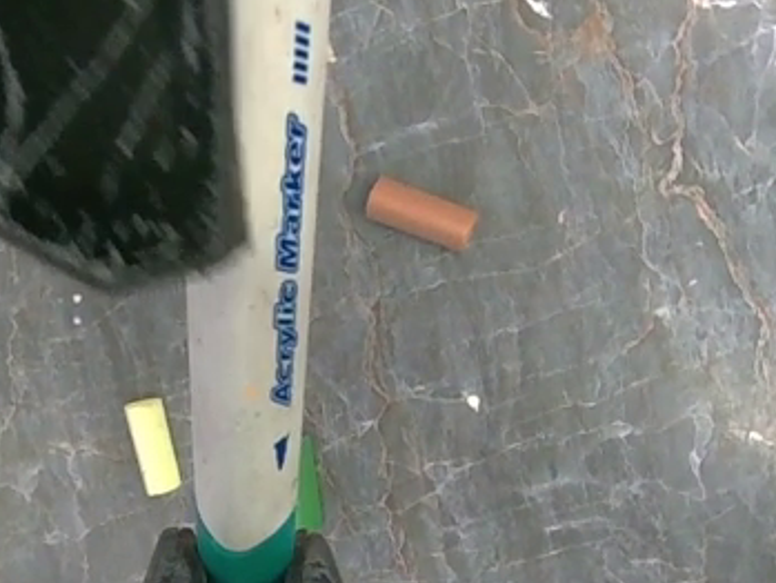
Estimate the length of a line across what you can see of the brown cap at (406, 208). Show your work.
Physical size ≈ 3.1 cm
Edges: (369, 194), (471, 233)
Size in pixels = √((471 − 369)² + (233 − 194)²) = 109 px
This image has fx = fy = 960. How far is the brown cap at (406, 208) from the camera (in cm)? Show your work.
Depth = focal length × physical size / size in pixels = 960 × 3.1 / 109 = 27.3 cm
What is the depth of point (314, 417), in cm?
30.4
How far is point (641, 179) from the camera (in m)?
0.26
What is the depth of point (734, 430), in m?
0.27
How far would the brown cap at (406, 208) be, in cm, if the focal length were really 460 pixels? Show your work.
Depth = focal length × physical size / size in pixels = 460 × 3.1 / 109 = 13.1 cm
